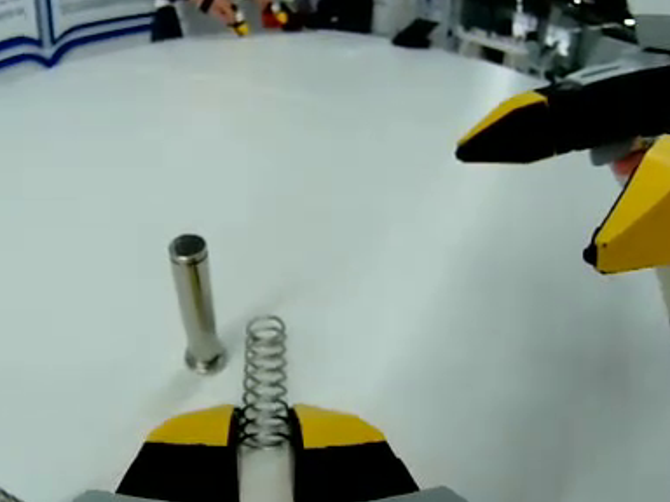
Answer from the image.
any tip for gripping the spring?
Squeeze lightly so the coils don't bend.
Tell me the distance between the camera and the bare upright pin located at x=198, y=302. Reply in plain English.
I'd estimate 4.3 in.
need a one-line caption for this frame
A gripper holds a coil spring near a metal pin standing on a white table.
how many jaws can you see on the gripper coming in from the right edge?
Two jaws are visible on the right-hand gripper.
